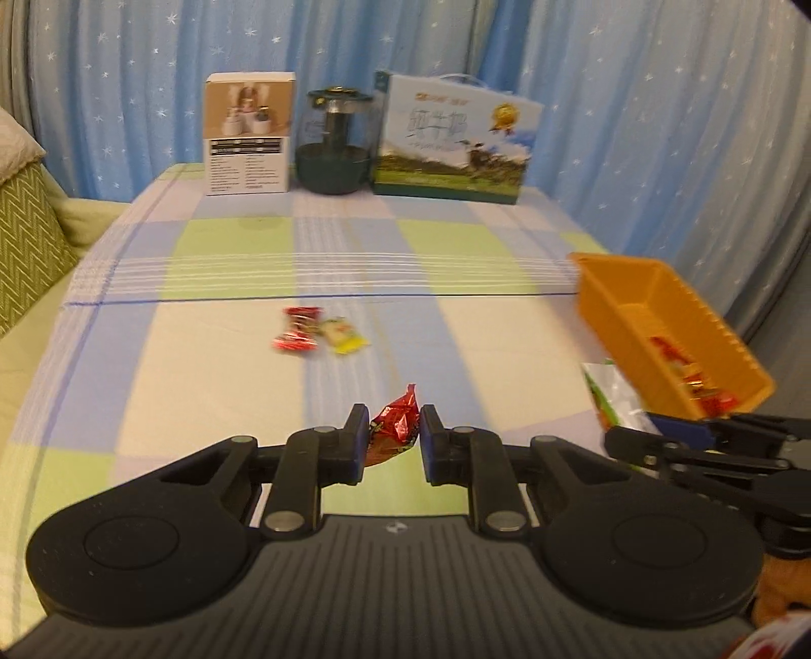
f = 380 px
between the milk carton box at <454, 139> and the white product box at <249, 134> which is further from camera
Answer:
The milk carton box, it's more distant.
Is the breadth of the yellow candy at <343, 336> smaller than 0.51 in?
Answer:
No.
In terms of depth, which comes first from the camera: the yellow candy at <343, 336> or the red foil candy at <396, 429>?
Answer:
The red foil candy, it seems.
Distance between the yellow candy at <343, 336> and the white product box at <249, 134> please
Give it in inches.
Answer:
It comes to 14.2 in.
